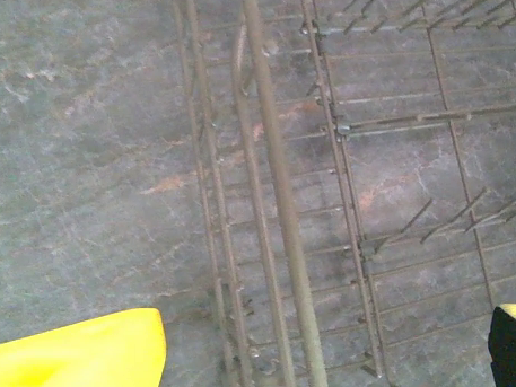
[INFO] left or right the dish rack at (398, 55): right
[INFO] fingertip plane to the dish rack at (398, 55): 37 cm
